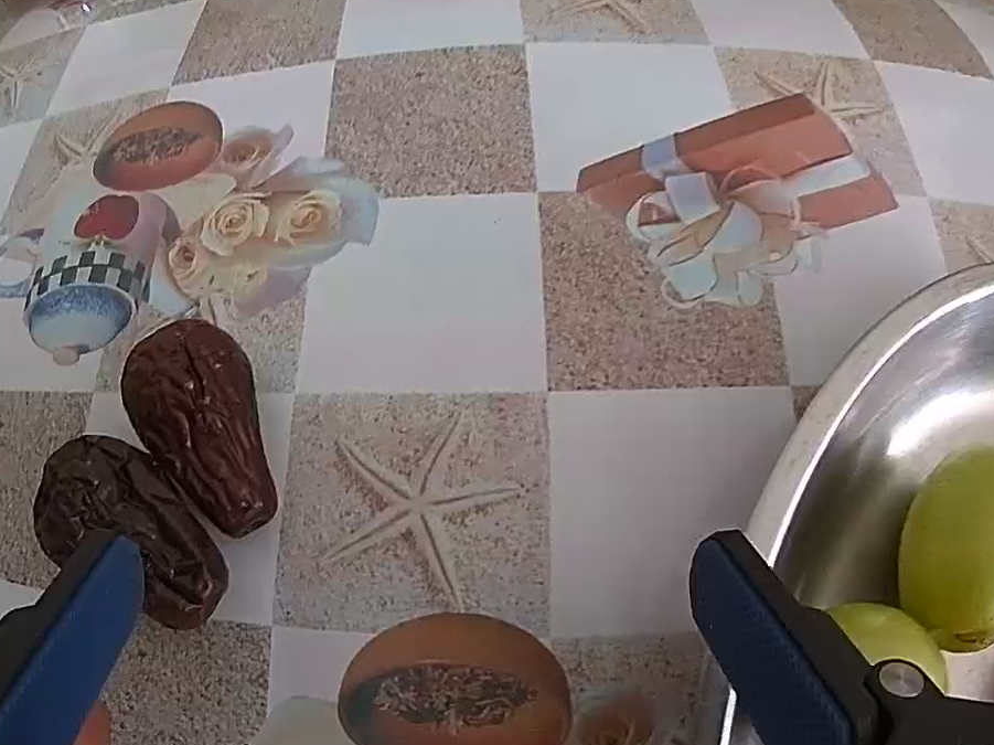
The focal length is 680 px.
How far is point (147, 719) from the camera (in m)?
0.139
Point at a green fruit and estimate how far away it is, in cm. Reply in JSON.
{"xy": [975, 521], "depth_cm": 10.2}
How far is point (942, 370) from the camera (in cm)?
13.1
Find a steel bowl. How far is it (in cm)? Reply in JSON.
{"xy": [975, 357], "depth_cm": 13.0}
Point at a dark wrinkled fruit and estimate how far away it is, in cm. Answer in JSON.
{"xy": [184, 381], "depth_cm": 14.7}
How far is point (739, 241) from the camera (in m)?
0.170
